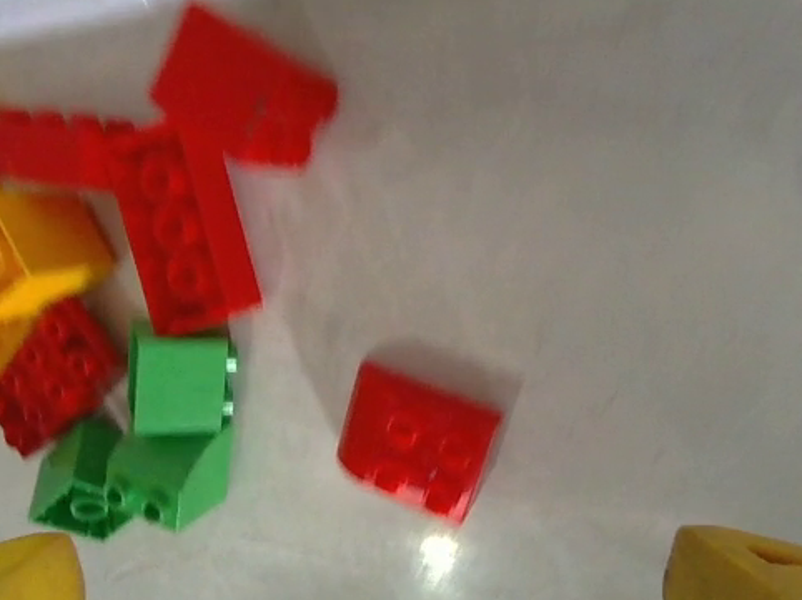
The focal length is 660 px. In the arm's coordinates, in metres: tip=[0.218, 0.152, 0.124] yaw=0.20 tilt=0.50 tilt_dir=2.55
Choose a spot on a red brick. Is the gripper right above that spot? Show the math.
Red brick: at (420, 437)
Where the gripper would land: (504, 396)
Gap right in the image: about -0.020 m
Gap up in the image: about -0.008 m
Image right, in the arm's axes = (cos(yaw), sin(yaw)) = (cos(0.20), sin(0.20)) = (0.980, 0.199)
Image up, in the arm's axes = (-sin(yaw), cos(yaw)) = (-0.199, 0.980)
Move = gap right * image right + gap up * image up = -0.020 * (0.980, 0.199) + (-0.008) * (-0.199, 0.980) = (-0.018, -0.012) m
Goal = tip + move = (0.218, 0.152) + (-0.018, -0.012) = (0.200, 0.140) m
Distance to move = sqrt((-0.018)^2 + (-0.012)^2) = 0.022 m
Lined up (within 0.02 m)? 0.022 >= 0.02, so no
